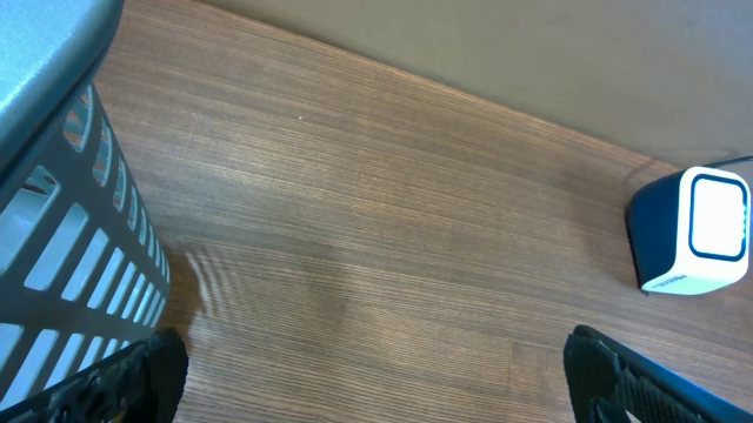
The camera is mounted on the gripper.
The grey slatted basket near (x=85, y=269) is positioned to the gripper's left.
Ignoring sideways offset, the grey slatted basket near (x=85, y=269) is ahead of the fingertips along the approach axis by 1.9 inches.
